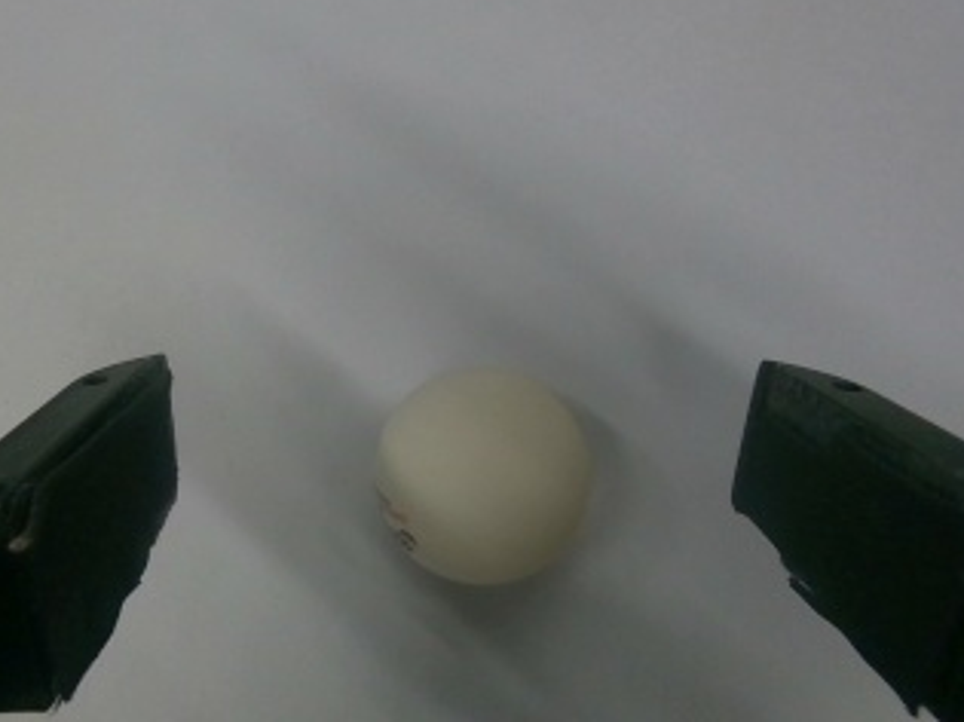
Input: Could a parallel gripper set to 0.6 in close around the ball? Write 1 for yes and 0 for no.
Output: 0
Input: Checking: how far is the ball from my camera right now? (Unit: inches) Number only.
Output: 4.4
